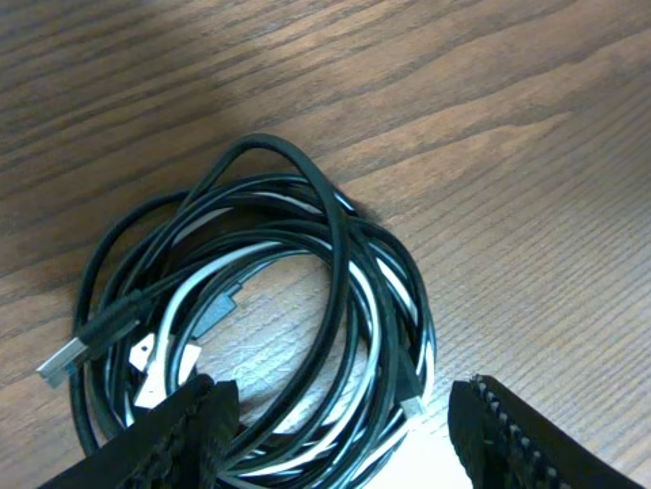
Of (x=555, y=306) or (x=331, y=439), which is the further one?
(x=555, y=306)

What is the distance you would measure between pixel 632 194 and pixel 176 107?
21.5cm

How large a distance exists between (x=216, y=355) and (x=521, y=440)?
0.409 ft

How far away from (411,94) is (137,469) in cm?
17.0

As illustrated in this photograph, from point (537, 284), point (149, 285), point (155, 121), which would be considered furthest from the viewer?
point (537, 284)

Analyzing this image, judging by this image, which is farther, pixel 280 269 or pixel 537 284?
pixel 537 284

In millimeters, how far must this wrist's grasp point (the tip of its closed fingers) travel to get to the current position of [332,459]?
78

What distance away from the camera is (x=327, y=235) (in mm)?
156

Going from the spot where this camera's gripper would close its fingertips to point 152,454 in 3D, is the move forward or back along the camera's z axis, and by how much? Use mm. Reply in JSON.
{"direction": "back", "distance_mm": 27}

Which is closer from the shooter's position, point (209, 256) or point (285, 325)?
point (209, 256)

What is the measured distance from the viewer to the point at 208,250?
152 millimetres

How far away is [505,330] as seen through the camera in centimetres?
19.7

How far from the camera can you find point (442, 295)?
190 mm

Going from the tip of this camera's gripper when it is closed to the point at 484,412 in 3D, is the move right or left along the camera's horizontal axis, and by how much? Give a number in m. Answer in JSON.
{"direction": "right", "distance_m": 0.029}

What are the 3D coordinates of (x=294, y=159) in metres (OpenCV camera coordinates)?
(-0.011, -0.031, 0.165)

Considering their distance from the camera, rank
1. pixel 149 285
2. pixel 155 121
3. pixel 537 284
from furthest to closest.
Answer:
1. pixel 537 284
2. pixel 155 121
3. pixel 149 285

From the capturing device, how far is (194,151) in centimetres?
17.0

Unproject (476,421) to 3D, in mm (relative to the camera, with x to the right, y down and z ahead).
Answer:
(32, 37, 91)

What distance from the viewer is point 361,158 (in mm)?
183

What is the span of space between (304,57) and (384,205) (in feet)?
0.22

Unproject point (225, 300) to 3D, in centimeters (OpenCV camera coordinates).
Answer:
(-3.5, 2.0, 15.6)

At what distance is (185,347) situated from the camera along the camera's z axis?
0.15 meters

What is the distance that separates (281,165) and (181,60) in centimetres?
5.4

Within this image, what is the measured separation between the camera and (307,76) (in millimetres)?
179

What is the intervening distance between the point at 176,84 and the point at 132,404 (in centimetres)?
11.6

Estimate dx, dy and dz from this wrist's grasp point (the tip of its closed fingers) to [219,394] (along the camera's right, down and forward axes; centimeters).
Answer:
(-2.7, -0.1, 0.3)

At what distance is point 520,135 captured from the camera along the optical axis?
199mm
